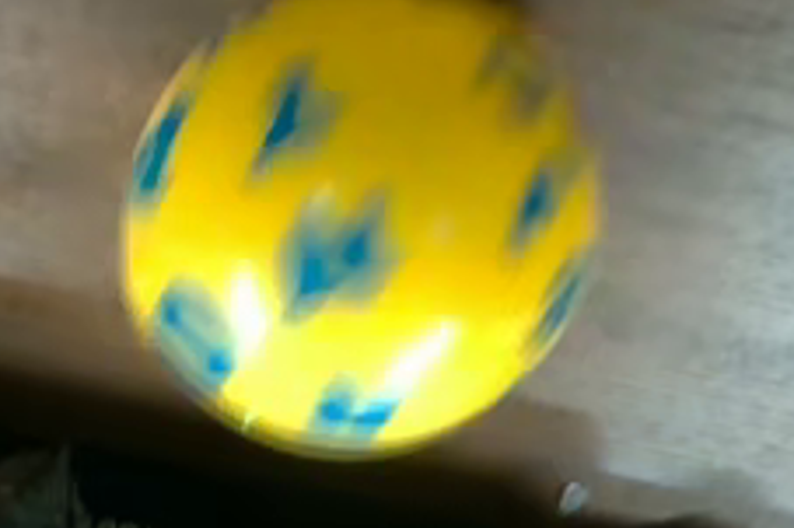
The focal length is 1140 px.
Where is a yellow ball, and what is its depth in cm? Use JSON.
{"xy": [362, 211], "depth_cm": 13.3}
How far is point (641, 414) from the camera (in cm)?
23.0
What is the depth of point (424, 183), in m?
0.135
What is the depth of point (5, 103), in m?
0.191
